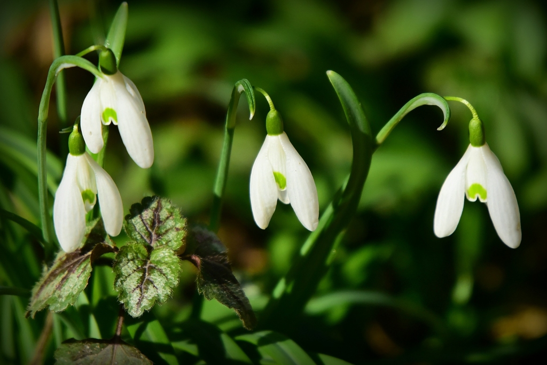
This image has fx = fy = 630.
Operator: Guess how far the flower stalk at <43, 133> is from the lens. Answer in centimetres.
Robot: 12.6cm
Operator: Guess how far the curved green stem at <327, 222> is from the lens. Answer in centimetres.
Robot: 14.4cm
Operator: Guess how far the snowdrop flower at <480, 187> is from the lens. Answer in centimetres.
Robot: 12.5cm
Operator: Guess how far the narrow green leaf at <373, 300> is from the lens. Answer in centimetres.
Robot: 17.0cm
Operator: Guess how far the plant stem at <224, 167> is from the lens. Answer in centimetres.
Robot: 14.3cm
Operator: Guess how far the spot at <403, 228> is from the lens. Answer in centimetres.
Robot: 22.7cm
